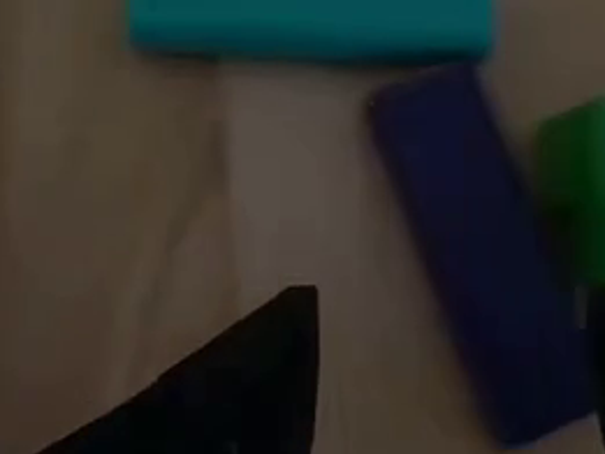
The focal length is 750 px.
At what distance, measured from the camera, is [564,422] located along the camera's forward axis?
0.460 feet

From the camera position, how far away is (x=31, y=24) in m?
0.165

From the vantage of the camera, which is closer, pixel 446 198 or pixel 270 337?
pixel 270 337

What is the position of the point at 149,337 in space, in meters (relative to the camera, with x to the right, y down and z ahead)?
(-0.030, 0.022, 0.156)

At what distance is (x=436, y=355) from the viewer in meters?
0.156

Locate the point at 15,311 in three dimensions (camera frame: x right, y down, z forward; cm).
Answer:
(-5.6, 1.7, 15.7)

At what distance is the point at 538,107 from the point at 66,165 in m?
0.102

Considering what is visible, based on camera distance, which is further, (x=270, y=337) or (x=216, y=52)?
(x=216, y=52)

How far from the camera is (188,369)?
80 millimetres

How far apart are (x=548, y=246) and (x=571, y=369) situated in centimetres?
2.5

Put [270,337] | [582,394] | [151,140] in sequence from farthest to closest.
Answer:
[151,140] > [582,394] > [270,337]

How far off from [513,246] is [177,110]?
76 millimetres

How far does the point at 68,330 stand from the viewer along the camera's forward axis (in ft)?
0.514

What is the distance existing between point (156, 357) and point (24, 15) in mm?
78

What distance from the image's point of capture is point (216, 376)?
7.8 centimetres

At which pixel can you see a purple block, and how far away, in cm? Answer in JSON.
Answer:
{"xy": [476, 246], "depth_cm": 14.6}

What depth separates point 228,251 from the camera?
0.521 ft

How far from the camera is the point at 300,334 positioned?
92mm
